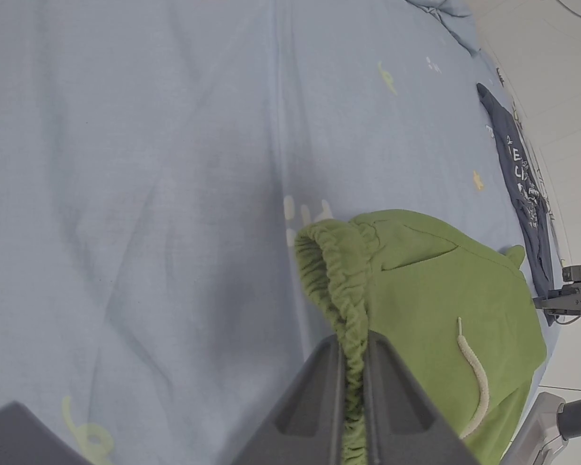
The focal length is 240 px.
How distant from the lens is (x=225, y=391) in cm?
12.8

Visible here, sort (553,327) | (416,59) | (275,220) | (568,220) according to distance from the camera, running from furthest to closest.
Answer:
(568,220) → (553,327) → (416,59) → (275,220)

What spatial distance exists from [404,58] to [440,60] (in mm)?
178

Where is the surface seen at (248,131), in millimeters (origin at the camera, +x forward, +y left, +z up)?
(167, 31, 70)

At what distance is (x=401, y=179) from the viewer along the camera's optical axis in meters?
0.23

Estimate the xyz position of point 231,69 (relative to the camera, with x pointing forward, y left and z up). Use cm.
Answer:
(17.0, 5.2, 12.5)

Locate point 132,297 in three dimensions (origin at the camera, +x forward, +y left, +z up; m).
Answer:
(0.121, 0.084, -0.034)

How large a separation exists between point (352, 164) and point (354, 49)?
170 mm

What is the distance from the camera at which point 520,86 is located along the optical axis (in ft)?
2.00

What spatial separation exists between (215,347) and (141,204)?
0.09m

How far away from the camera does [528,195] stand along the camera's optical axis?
451 mm

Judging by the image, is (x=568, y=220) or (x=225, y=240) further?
(x=568, y=220)

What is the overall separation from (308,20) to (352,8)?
4.85 inches

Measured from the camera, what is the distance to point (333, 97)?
0.692 ft

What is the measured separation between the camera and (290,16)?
210 millimetres

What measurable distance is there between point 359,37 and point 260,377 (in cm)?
38.2

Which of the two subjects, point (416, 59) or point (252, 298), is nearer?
point (252, 298)

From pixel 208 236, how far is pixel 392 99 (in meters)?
0.26

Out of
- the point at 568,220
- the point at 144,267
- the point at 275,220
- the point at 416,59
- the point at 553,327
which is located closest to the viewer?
the point at 144,267

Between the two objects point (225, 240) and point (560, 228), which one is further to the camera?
point (560, 228)

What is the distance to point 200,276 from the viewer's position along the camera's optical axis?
137 mm

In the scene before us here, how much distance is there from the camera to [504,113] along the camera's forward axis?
0.43 metres

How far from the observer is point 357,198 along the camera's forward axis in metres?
0.20
